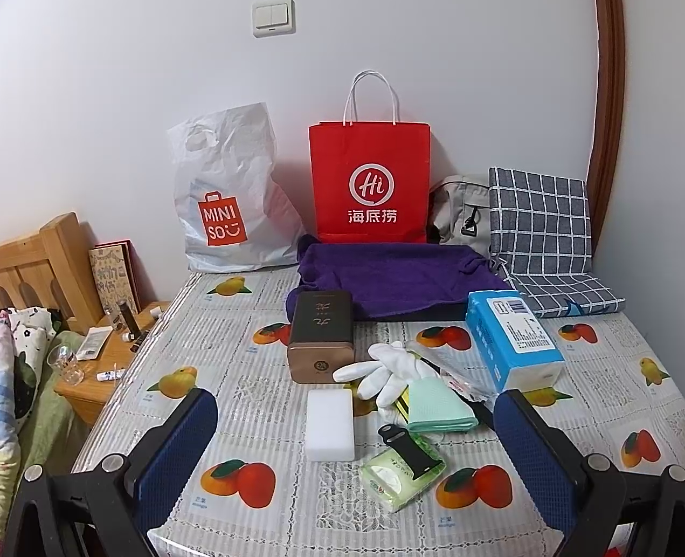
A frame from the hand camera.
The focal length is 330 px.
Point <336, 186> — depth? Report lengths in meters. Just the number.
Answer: 0.631
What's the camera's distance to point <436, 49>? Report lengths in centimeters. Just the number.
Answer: 57.1
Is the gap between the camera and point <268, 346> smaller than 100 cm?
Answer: Yes
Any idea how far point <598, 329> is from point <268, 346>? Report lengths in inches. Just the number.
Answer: 22.3
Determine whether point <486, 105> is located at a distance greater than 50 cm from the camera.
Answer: Yes
